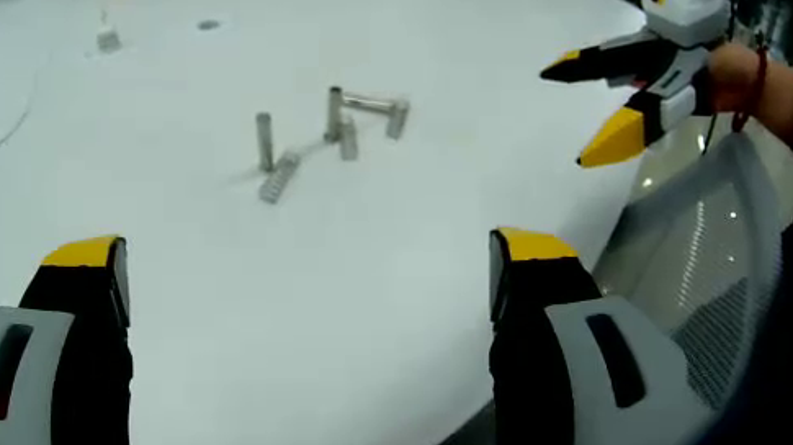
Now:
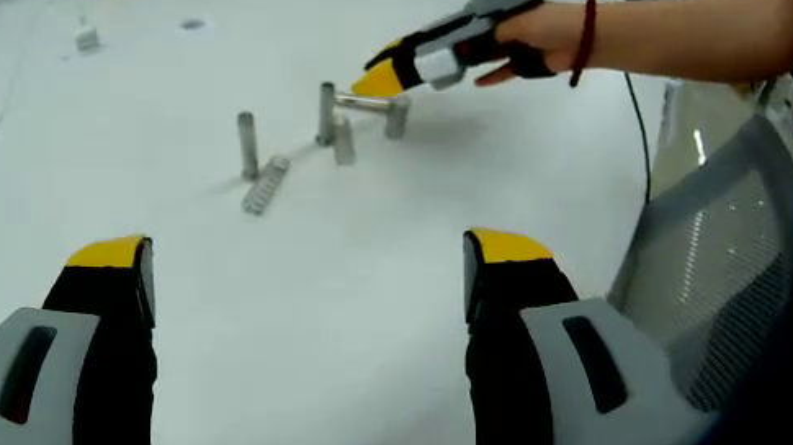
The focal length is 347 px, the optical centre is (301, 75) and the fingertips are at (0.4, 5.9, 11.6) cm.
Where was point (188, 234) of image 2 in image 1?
[204, 226]
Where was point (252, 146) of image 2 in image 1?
[268, 143]
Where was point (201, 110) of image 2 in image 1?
[219, 108]
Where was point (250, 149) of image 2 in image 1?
[267, 146]
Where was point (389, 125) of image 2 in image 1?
[391, 124]
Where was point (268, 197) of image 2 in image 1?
[281, 188]
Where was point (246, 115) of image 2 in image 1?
[263, 115]
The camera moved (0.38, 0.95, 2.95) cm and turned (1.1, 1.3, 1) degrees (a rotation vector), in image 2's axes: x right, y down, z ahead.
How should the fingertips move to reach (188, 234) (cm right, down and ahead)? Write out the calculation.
Same point in image 1: (204, 226)
Lens distortion: too large to triangulate
Estimated depth ≈ 21.2 cm
Right of the camera ≈ -7.7 cm
Down from the camera ≈ 10.9 cm
From the fingertips = (right, down, depth) - fingertips = (-7.7, 10.9, 21.2) - (0.4, 5.9, 11.6) = (-8.1, 5.0, 9.6) cm
Would the fingertips close on that exact spot? no
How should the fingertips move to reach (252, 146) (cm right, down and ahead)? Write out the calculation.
Same point in image 1: (268, 143)
Lens distortion: small
With the camera's turn undone = (268, 143) rotated by (-1.1, -1.3, -1) degrees = (261, 151)
Shift in x = 261 - 252 = 9 px, too small to triangulate
Estimated depth ≈ 24.5 cm
Right of the camera = (x - centre x) × depth / focal length = (252 - 301) × 24.5 / 347 = -3.5 cm
Down from the camera = (y - centre y) × depth / focal length = (146 - 75) × 24.5 / 347 = 5.0 cm
From the fingertips = (right, down, depth) - fingertips = (-3.5, 5.0, 24.5) - (0.4, 5.9, 11.6) = (-3.9, -0.9, 12.9) cm
Would the fingertips close on that exact spot? no
